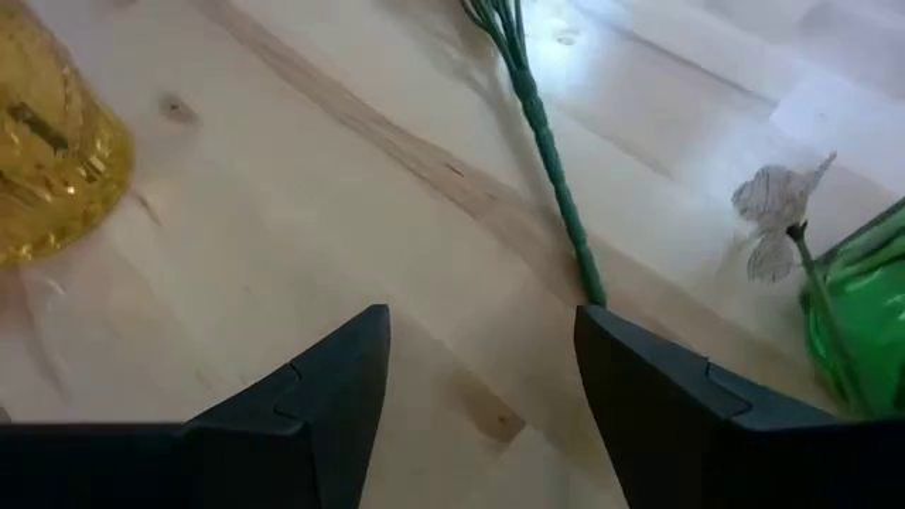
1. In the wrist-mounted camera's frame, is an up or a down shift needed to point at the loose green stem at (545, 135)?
up
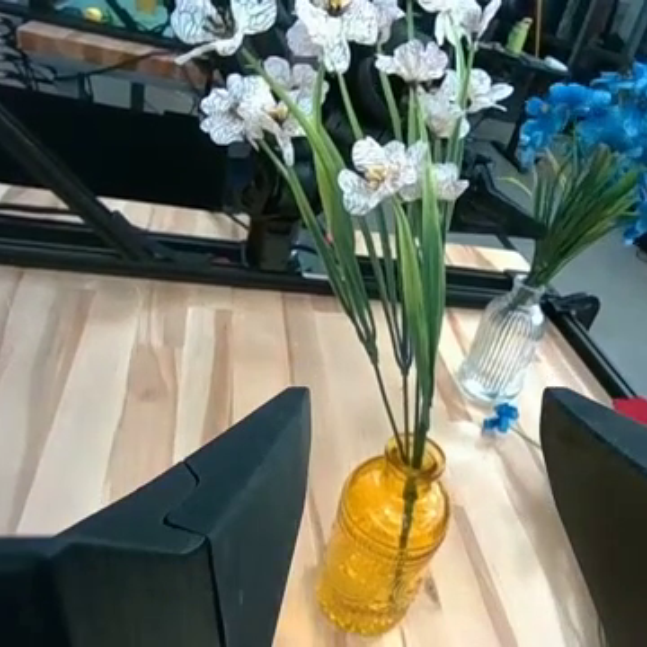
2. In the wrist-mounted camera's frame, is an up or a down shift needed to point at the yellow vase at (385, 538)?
down
